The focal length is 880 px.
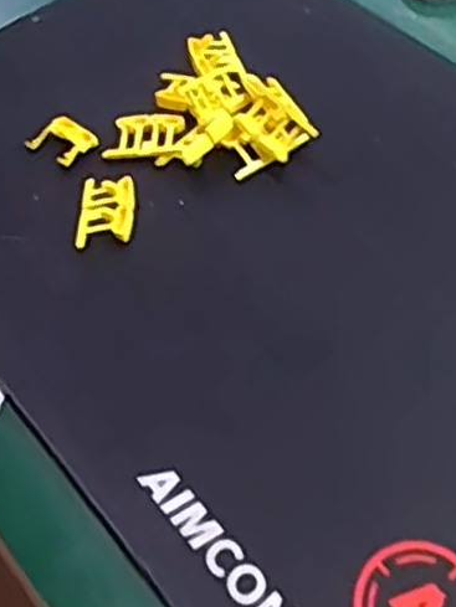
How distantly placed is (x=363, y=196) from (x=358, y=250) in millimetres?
31

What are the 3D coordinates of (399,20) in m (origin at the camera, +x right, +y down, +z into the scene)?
(0.111, -0.184, 0.555)

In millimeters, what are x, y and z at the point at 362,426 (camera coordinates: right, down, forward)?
(79, 71, 523)

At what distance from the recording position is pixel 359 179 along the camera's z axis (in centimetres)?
49.2

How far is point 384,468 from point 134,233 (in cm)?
20.8

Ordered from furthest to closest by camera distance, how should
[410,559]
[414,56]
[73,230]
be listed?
[414,56] > [73,230] > [410,559]

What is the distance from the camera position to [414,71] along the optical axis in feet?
1.666

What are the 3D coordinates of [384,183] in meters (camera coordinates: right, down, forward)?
(0.090, -0.069, 0.500)

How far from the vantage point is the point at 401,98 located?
1.648 feet

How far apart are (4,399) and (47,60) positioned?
26.5cm

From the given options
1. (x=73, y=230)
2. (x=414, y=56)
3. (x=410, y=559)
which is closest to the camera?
(x=410, y=559)

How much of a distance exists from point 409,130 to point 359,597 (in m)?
0.272

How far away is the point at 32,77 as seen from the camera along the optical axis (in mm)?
575

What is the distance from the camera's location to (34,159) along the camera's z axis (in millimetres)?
467

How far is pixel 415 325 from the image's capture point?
529mm

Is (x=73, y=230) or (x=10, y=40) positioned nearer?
(x=73, y=230)

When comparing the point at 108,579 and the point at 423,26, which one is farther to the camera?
the point at 423,26

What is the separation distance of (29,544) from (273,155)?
218 mm

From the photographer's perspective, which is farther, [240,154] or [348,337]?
[348,337]

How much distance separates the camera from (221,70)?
485mm

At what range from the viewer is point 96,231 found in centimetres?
44.2

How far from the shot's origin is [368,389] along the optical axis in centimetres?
52.1

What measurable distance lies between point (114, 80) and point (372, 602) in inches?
16.10
